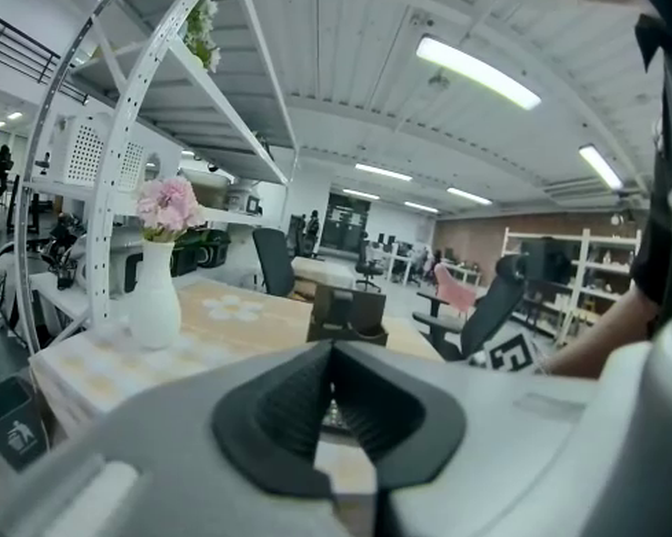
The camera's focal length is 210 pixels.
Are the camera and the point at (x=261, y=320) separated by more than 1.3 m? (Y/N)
N.
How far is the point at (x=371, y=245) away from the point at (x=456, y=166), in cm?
~246.6 cm.
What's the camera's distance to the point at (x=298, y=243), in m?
~2.882 m.
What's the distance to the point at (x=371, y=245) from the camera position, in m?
~4.667 m.
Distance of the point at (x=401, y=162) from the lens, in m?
~4.033 m.
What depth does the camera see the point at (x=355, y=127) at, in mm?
~3002 mm.
